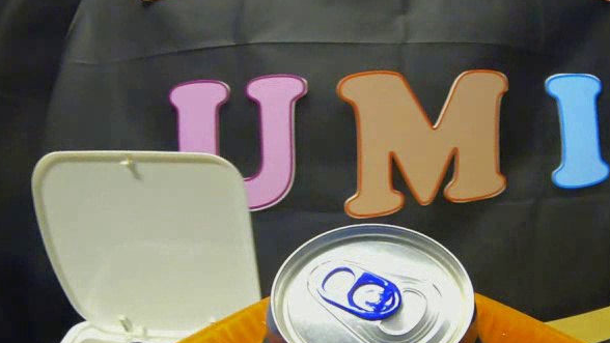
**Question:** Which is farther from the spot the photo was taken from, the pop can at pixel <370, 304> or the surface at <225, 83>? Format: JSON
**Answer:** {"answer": "surface at <225, 83>"}

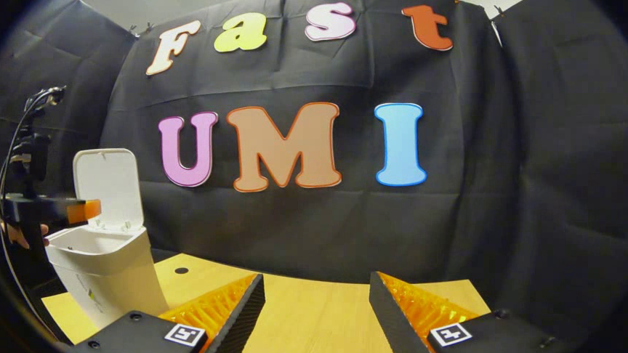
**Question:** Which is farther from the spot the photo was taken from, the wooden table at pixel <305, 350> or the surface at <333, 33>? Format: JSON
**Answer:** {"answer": "surface at <333, 33>"}

